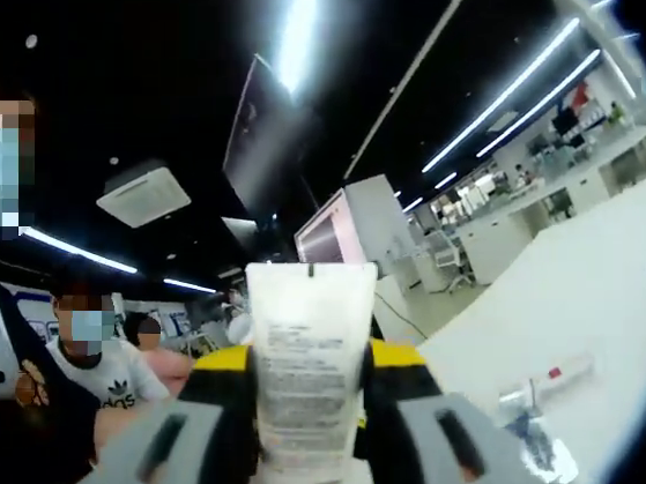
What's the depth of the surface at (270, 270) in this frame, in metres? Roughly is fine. Approximately 0.09 metres.
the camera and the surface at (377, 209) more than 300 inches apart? Nope.
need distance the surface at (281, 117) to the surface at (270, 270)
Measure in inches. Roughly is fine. Approximately 24 inches.
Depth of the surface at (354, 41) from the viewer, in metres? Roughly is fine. Approximately 1.72 metres.
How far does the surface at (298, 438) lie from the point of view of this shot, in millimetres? Approximately 90 millimetres.
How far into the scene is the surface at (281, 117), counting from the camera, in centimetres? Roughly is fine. Approximately 59 centimetres.
